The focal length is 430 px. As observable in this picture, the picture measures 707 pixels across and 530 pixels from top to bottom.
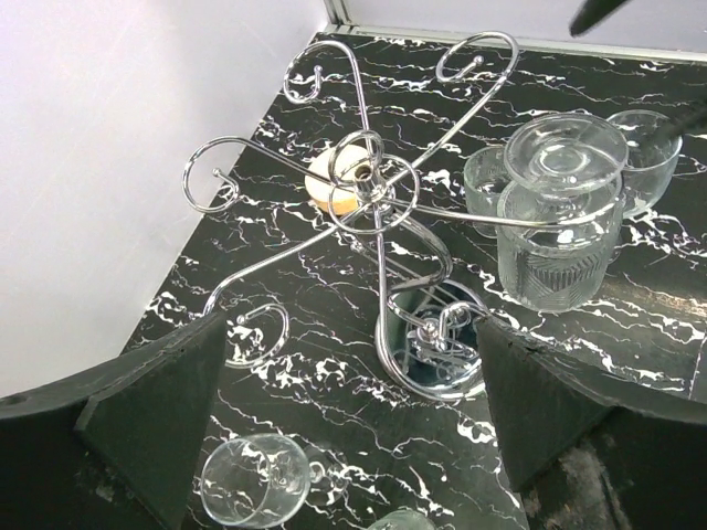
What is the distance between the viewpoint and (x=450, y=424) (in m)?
0.493

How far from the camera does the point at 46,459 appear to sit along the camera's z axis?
63 mm

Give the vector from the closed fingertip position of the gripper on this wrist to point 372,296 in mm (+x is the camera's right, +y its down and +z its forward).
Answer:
(26, 18, 434)

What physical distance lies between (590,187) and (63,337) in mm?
641

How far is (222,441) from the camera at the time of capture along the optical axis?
1.839 feet

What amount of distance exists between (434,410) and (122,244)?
18.98 inches

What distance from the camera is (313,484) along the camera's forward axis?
1.657ft

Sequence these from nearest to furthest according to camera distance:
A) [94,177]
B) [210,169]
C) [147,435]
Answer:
[147,435] < [94,177] < [210,169]

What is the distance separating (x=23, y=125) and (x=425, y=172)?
0.497m

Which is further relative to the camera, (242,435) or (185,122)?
(185,122)

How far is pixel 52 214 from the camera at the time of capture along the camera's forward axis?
0.515 m

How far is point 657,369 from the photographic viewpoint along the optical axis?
0.456 m

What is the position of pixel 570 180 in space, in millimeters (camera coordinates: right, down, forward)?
(105, -43, 209)

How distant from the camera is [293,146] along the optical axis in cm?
73.4

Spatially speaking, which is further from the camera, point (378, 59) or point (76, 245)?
point (378, 59)

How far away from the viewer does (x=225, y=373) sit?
59.9cm

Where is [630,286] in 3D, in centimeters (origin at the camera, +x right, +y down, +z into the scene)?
(32.1, 2.0, 49.7)

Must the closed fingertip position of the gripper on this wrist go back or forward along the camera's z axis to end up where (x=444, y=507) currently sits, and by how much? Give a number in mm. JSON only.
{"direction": "forward", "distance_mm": 312}

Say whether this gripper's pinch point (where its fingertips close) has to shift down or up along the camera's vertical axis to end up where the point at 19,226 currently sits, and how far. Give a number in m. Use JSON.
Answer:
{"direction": "up", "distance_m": 0.067}

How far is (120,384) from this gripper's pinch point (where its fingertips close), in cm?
7.9

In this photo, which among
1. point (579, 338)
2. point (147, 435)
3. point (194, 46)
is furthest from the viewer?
point (194, 46)

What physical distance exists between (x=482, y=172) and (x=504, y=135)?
0.484 feet

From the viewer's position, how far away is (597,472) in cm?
7.6

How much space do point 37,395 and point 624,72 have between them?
2.488 feet

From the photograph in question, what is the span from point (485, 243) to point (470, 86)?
0.279 metres

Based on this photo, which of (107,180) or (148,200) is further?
(148,200)

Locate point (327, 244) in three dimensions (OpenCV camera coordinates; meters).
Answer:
(-0.041, -0.036, 0.637)
